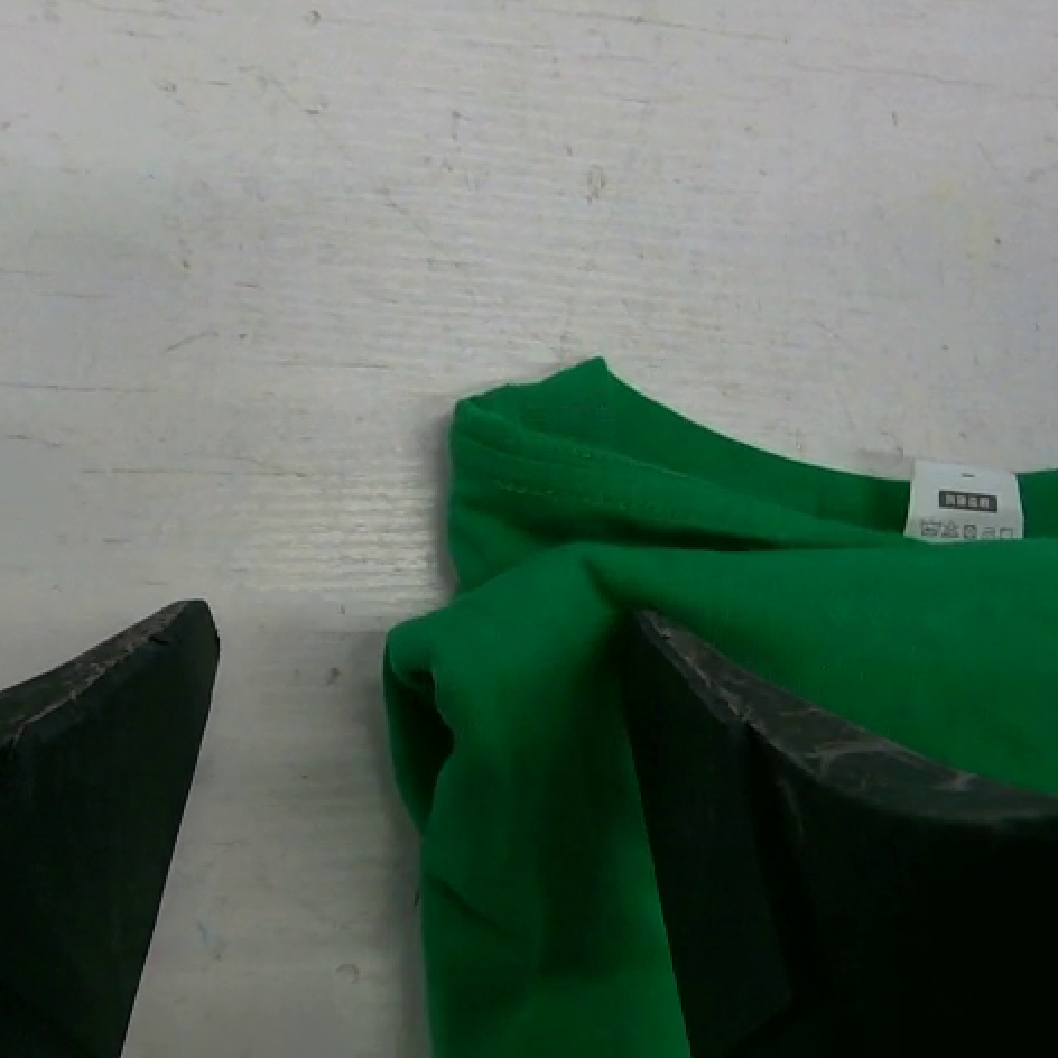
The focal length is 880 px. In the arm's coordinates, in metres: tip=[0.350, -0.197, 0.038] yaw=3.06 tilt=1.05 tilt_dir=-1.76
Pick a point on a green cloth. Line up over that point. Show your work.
Green cloth: pixel (1016, 664)
Going straight down, the gripper lands at: (408, 628)
Error right in the image ≈ 0.104 m
Error up in the image ≈ -0.006 m
Image right, in the arm's axes = (cos(yaw), sin(yaw)) = (cos(3.06), sin(3.06)) = (-0.997, 0.082)
Image up, in the arm's axes = (-sin(yaw), cos(yaw)) = (-0.082, -0.997)
Move = error right × image right + error up × image up = 0.104 × (-0.997, 0.082) + (-0.006) × (-0.082, -0.997) = (-0.103, 0.015) m
New position = tip + move = (0.350, -0.197) + (-0.103, 0.015) = (0.247, -0.182) m
Distance to move = √((-0.103)² + 0.015²) = 0.104 m
Lined up before the move (within 0.02 m)? 0.104 ≥ 0.02, so no
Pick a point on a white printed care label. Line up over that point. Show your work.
White printed care label: pixel (962, 503)
Going straight down, the gripper lands at: (408, 628)
Error right in the image ≈ 0.116 m
Error up in the image ≈ 0.028 m
Image right, in the arm's axes = (cos(yaw), sin(yaw)) = (cos(3.06), sin(3.06)) = (-0.997, 0.082)
Image up, in the arm's axes = (-sin(yaw), cos(yaw)) = (-0.082, -0.997)
Move = error right × image right + error up × image up = 0.116 × (-0.997, 0.082) + 0.028 × (-0.082, -0.997) = (-0.118, -0.018) m
New position = tip + move = (0.350, -0.197) + (-0.118, -0.018) = (0.232, -0.215) m
Distance to move = √((-0.118)² + (-0.018)²) = 0.119 m
Lined up before the move (within 0.02 m)? 0.119 ≥ 0.02, so no
